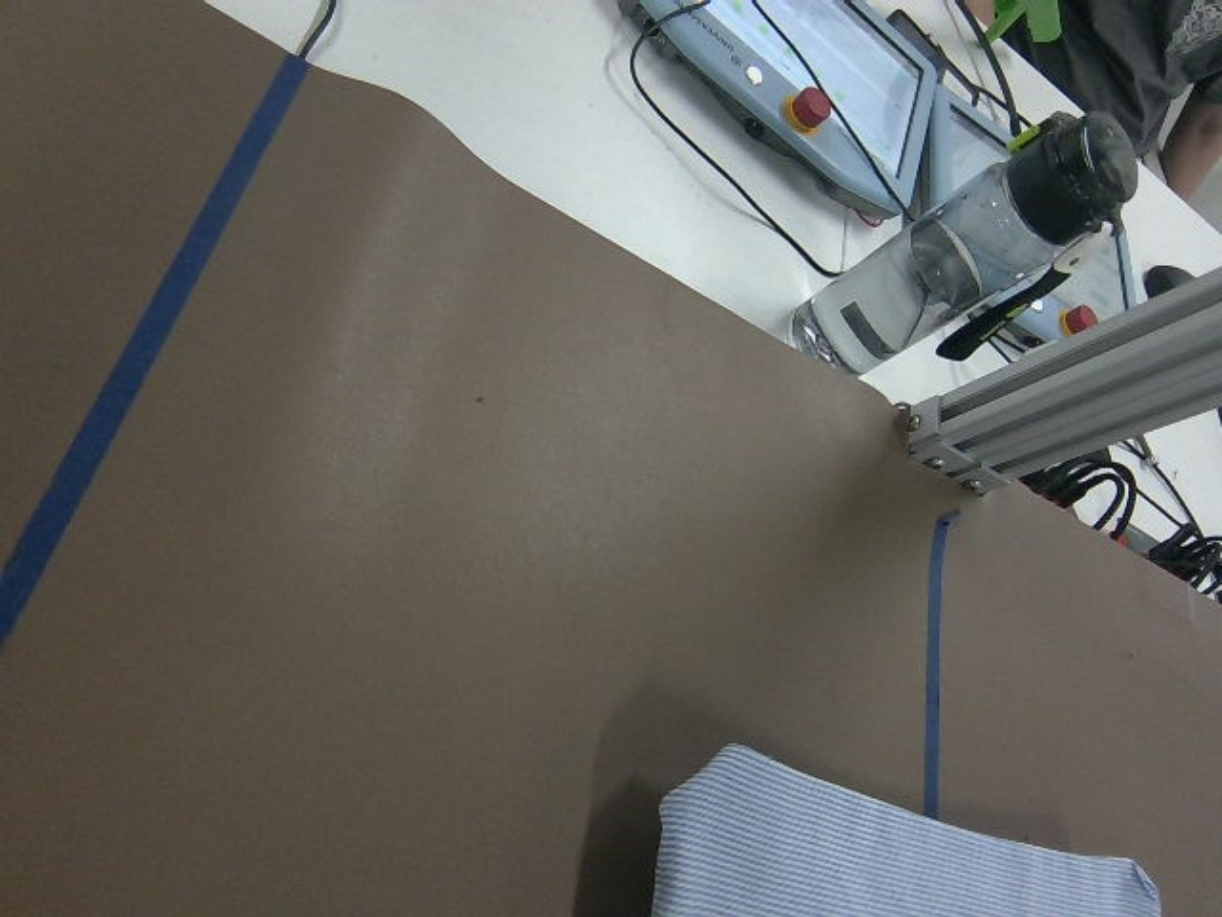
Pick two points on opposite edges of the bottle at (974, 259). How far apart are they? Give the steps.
Actual size ≈ 6.6 cm
Edge pixels: (936, 209), (999, 292)
Apparent size = √((999 − 936)² + (292 − 209)²) = 104 px
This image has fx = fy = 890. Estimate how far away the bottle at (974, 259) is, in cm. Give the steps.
Depth = focal length × actual size ÷ apparent size = 890 × 6.6 ÷ 104 = 56.5 cm
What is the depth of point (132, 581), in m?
0.282
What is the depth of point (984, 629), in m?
0.501
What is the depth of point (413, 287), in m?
0.373
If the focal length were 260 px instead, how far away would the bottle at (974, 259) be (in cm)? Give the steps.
Depth = focal length × actual size ÷ apparent size = 260 × 6.6 ÷ 104 = 16.5 cm
